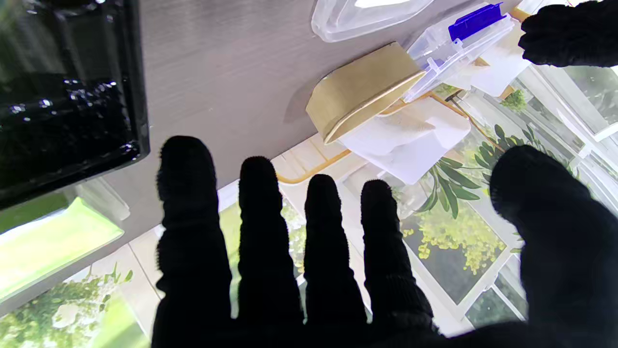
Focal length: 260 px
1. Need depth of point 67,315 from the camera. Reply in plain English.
The image puts point 67,315 at a depth of 39.5 cm.
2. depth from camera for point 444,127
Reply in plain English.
The estimated depth of point 444,127 from the camera is 65.6 cm.
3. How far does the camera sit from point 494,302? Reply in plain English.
The depth of point 494,302 is 47.6 cm.
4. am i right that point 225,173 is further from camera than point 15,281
yes
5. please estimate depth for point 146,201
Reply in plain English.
The estimated depth of point 146,201 from the camera is 31.6 cm.
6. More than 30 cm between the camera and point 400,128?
yes
